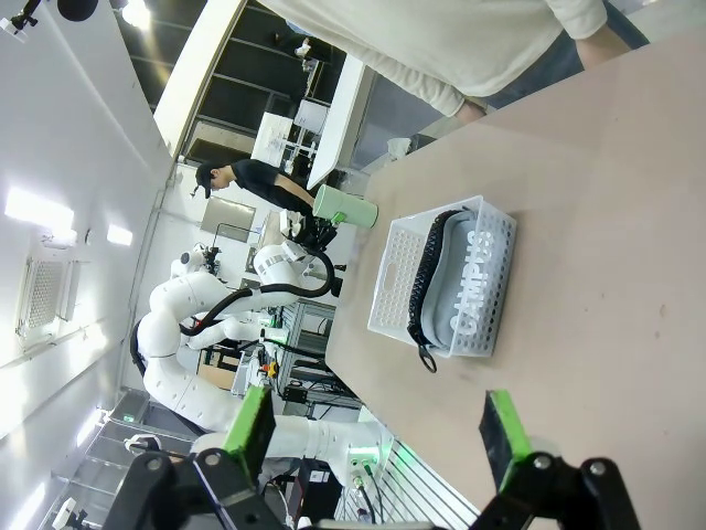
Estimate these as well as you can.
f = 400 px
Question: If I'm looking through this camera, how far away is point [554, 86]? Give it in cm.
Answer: 48.8

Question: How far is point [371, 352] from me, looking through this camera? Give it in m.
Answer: 0.877

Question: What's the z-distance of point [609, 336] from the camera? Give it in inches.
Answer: 13.3

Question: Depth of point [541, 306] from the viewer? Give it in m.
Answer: 0.442

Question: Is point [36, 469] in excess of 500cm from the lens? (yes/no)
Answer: No

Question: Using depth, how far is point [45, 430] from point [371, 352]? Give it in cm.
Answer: 330.2

